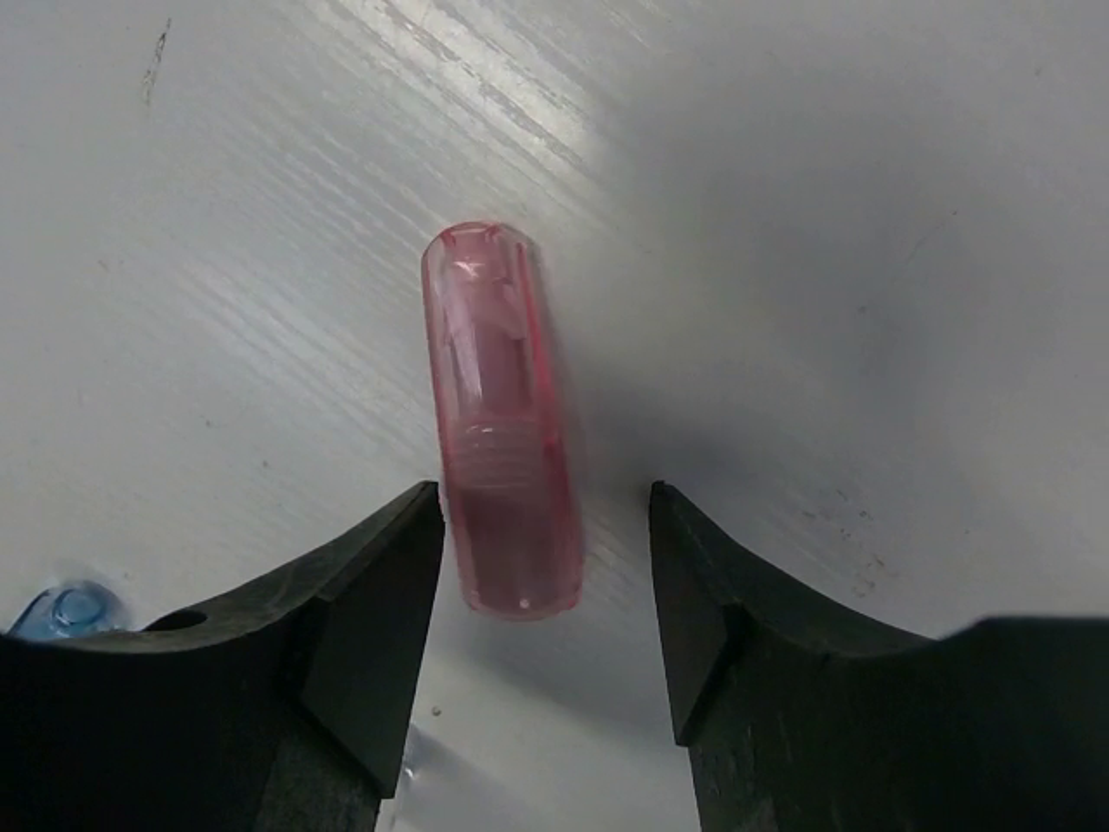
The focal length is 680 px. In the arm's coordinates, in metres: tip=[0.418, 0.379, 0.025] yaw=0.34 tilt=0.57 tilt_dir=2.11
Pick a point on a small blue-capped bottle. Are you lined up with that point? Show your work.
Small blue-capped bottle: at (78, 607)
Where the gripper would land: (542, 498)
Error right in the picture ≈ -0.119 m
Error up in the picture ≈ -0.036 m
Picture right, in the arm's axes = (cos(yaw), sin(yaw)) = (cos(0.34), sin(0.34)) = (0.943, 0.333)
Picture up, in the arm's axes = (-sin(yaw), cos(yaw)) = (-0.333, 0.943)
Move = error right × picture right + error up × picture up = -0.119 × (0.943, 0.333) + (-0.036) × (-0.333, 0.943) = (-0.100, -0.074) m
New position = tip + move = (0.418, 0.379) + (-0.100, -0.074) = (0.318, 0.305) m
Length of the move = √((-0.100)² + (-0.074)²) = 0.124 m
Lined up (within 0.02 m)? 0.124 ≥ 0.02, so no
